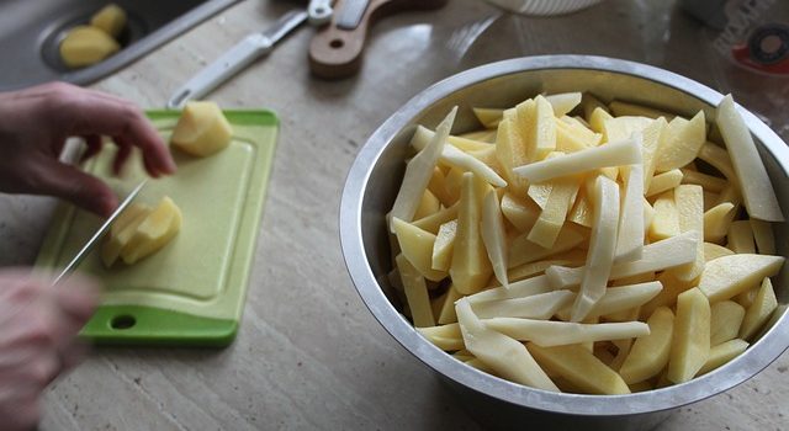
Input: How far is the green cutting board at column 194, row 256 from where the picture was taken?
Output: 79.2 cm.
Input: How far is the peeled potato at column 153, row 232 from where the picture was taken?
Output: 78.1 cm.
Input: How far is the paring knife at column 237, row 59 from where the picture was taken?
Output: 90.3 cm.
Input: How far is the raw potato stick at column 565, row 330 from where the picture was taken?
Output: 63.1 cm.
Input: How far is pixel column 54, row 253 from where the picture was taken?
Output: 80.5 cm.
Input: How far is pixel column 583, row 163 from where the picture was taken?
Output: 65.0 cm.
